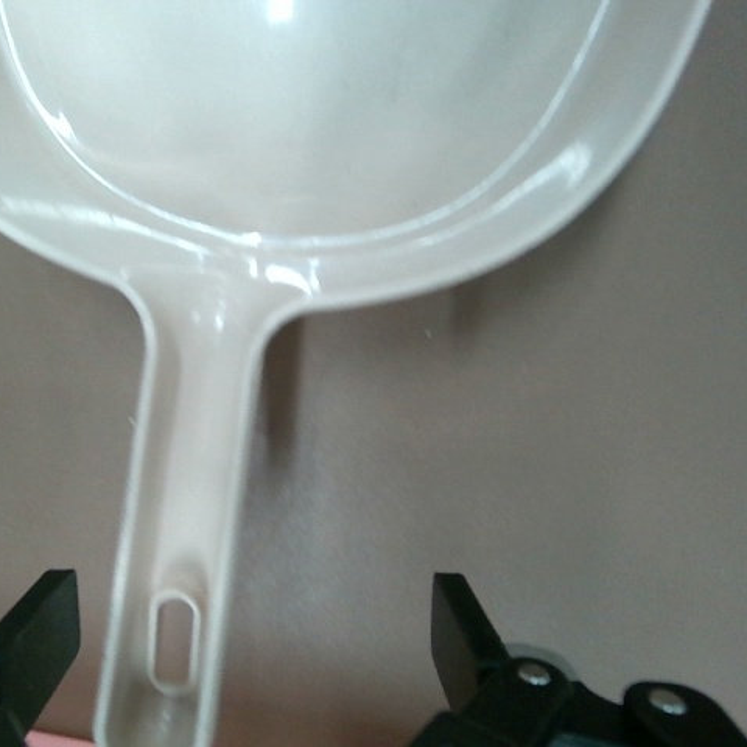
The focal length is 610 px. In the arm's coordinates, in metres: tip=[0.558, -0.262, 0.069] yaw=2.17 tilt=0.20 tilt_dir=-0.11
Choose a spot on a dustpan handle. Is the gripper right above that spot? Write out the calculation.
Dustpan handle: at (181, 528)
Where the gripper would land: (290, 495)
Offset right in the image ≈ -0.019 m
Offset up in the image ≈ 0.022 m (measured in the arm's xy plane; from this camera angle, the point appears below the landing spot)
Image right, in the arm's axes = (cos(yaw), sin(yaw)) = (cos(2.17), sin(2.17)) = (-0.564, 0.826)
Image up, in the arm's axes = (-sin(yaw), cos(yaw)) = (-0.826, -0.564)
Move = offset right × image right + offset up × image up = -0.019 × (-0.564, 0.826) + 0.022 × (-0.826, -0.564) = (-0.007, -0.028) m
Goal = tip + move = (0.558, -0.262) + (-0.007, -0.028) = (0.551, -0.290) m
Length of the move = √((-0.007)² + (-0.028)²) = 0.029 m
Lined up (within 0.02 m)? 0.029 ≥ 0.02, so no
